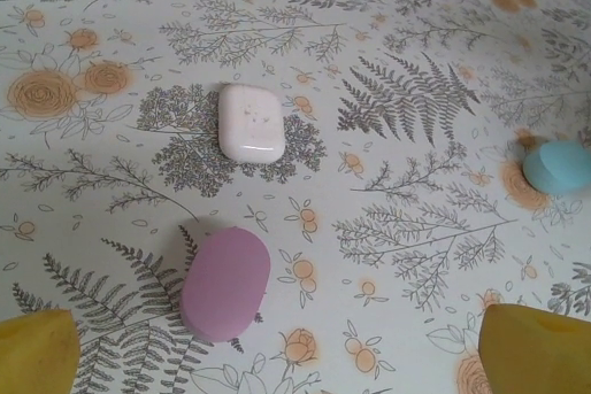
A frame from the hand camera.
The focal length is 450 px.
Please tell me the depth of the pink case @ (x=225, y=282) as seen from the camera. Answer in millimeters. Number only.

229

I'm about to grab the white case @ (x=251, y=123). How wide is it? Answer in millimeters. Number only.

43

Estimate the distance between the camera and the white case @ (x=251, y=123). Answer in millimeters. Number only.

293

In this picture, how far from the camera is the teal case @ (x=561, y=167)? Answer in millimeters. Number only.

351

